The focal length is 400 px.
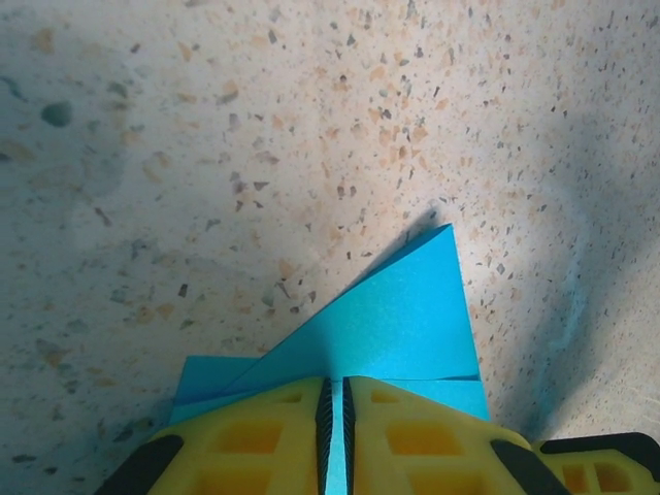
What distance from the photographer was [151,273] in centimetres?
6.5

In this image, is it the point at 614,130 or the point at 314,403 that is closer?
the point at 314,403

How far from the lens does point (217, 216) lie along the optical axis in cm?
6.9

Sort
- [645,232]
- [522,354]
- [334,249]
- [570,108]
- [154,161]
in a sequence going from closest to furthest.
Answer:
[154,161] → [334,249] → [570,108] → [522,354] → [645,232]

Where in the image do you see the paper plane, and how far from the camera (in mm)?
[402, 320], 102 mm

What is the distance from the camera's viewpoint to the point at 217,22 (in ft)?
0.203

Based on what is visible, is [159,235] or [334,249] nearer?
[159,235]

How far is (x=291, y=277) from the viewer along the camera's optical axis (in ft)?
0.267

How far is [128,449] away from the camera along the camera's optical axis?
69 mm

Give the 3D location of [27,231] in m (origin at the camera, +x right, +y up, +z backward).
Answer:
(-0.041, 0.002, -0.054)

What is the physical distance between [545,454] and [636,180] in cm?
12.9

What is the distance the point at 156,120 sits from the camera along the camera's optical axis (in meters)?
0.060

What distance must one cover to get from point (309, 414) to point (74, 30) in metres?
0.068

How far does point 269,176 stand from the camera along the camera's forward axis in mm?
73

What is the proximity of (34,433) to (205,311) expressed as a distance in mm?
30

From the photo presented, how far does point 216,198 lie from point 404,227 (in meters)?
0.048

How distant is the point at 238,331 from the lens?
0.077 metres

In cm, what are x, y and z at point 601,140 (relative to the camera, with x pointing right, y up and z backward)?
(10.4, 4.1, -15.2)
